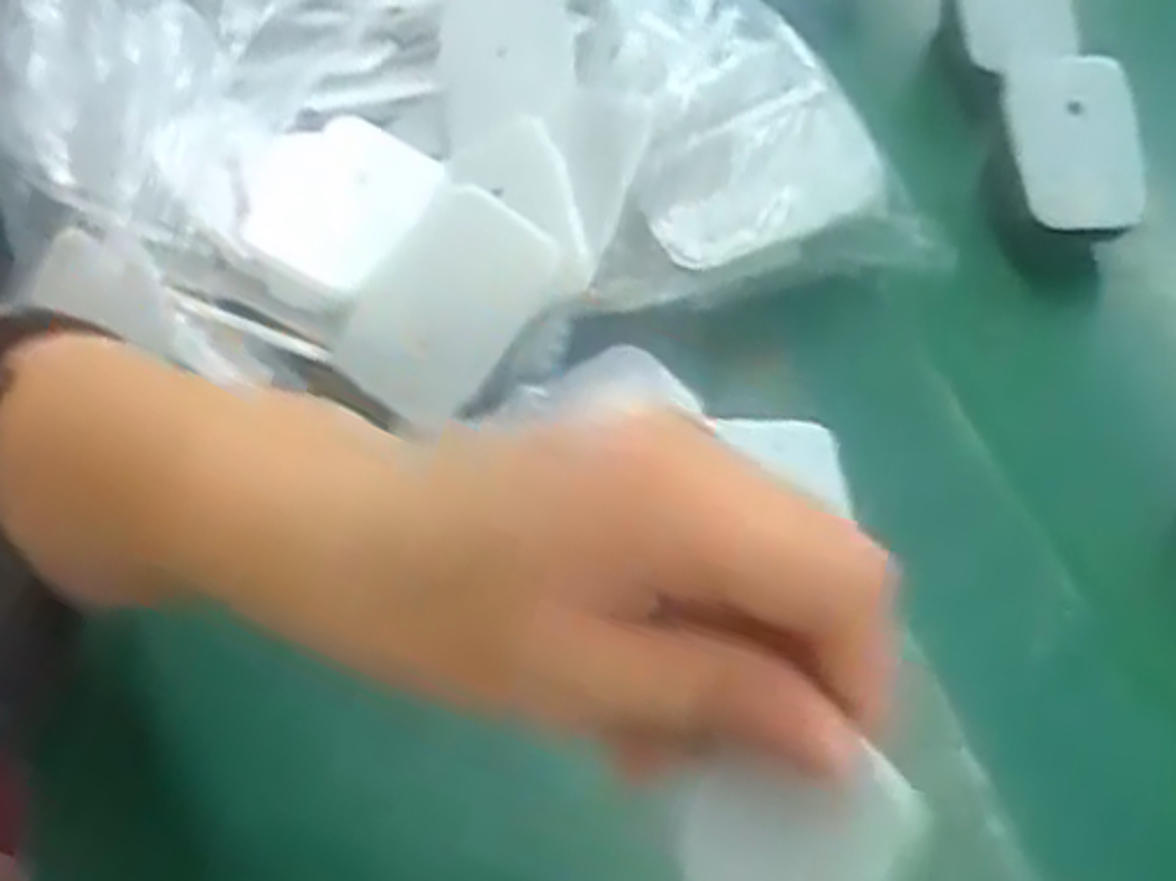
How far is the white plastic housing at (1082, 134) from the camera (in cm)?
51.2
